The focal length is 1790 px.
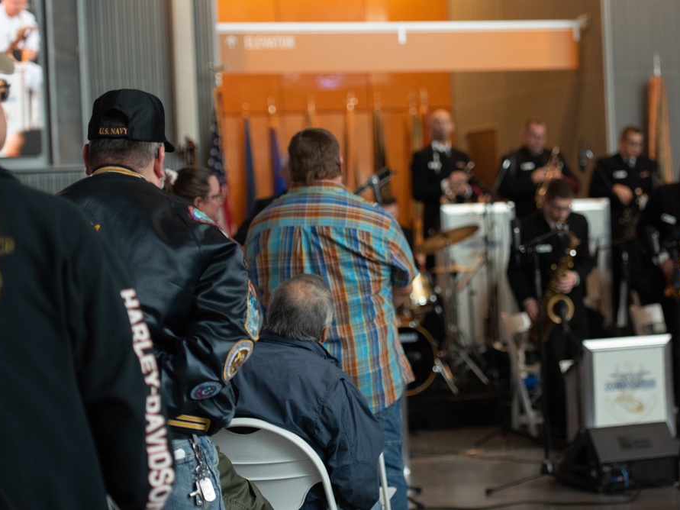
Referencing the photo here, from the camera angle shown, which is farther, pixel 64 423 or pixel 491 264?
pixel 491 264

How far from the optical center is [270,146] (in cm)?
2123

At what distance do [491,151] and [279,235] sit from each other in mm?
15951

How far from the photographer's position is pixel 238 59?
14585 mm

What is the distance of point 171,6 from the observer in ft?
46.8

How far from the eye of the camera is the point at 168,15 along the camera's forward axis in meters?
14.3

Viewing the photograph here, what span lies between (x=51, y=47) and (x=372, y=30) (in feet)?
9.57

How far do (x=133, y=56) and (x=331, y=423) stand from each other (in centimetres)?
969

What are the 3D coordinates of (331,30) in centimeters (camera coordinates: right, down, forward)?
(-7, -187, 1487)

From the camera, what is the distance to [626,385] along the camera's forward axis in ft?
32.7

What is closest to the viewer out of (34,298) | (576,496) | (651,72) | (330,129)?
(34,298)

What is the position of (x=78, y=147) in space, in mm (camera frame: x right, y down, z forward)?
(-2027, -830, 13842)

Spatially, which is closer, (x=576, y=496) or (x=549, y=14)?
(x=576, y=496)

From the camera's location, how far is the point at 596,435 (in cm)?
914

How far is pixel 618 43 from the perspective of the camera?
16.7 meters

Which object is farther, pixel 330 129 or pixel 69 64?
pixel 330 129

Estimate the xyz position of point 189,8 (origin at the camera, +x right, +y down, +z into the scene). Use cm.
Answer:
(-120, -197, 1428)

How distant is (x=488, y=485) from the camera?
9.67 meters

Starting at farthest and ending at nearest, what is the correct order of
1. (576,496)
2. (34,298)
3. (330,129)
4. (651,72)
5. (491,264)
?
(330,129) > (651,72) > (491,264) > (576,496) > (34,298)

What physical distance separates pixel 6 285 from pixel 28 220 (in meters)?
0.09

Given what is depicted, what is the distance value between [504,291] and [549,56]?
3090 millimetres

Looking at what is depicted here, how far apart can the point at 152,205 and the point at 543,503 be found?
566cm

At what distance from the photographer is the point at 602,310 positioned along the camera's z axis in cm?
1464
